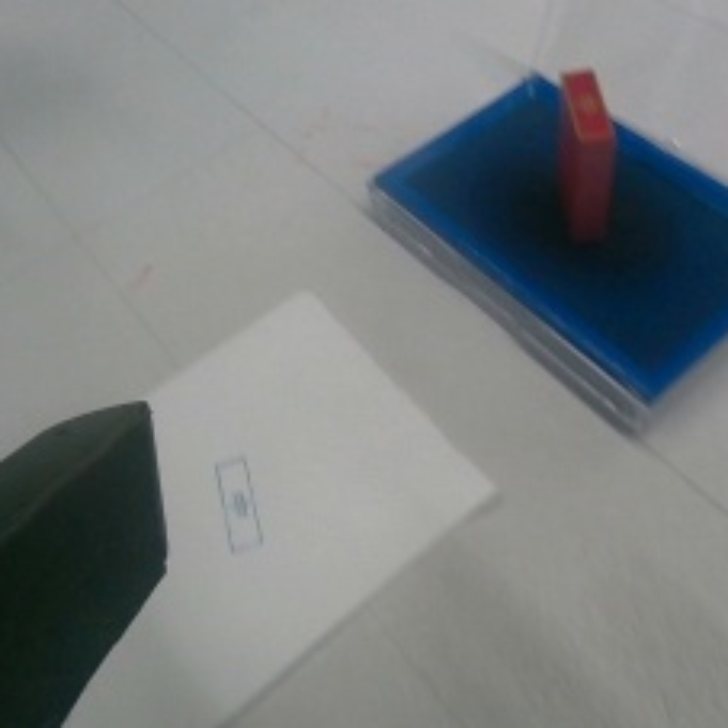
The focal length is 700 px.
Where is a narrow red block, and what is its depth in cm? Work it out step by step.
Location: (585, 123)
Edge pixels: (586, 72), (586, 242)
Size in pixels = 242 - 72 = 170 px
Real size ≈ 5.1 cm
Depth = focal length * real size / size in pixels = 700 * 5.1 / 170 = 21.0 cm
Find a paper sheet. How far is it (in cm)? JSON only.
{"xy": [315, 479], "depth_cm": 21.4}
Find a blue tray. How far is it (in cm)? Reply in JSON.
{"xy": [643, 296], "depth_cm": 21.8}
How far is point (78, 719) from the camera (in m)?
0.185
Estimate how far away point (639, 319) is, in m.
0.214
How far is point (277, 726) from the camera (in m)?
0.179
